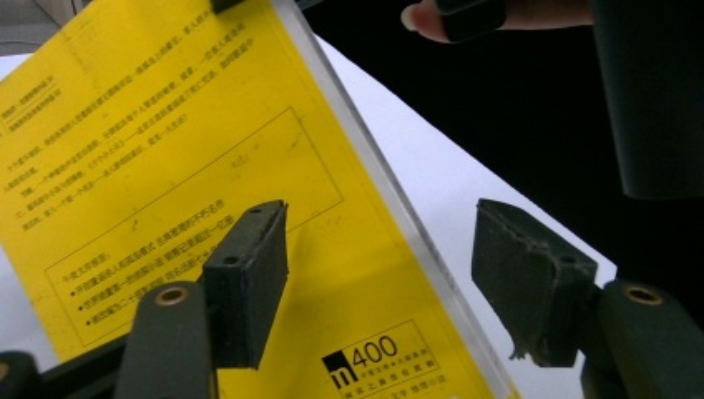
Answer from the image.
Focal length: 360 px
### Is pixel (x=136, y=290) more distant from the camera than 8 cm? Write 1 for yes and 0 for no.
1

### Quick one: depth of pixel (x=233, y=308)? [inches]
Looks like 2.5 in.

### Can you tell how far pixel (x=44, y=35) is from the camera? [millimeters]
The depth is 1311 mm.

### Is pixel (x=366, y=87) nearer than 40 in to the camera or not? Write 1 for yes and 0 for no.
1

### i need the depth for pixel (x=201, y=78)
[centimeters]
13.5 cm, roughly.

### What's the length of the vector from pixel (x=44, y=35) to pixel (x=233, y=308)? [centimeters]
approx 177.6 cm

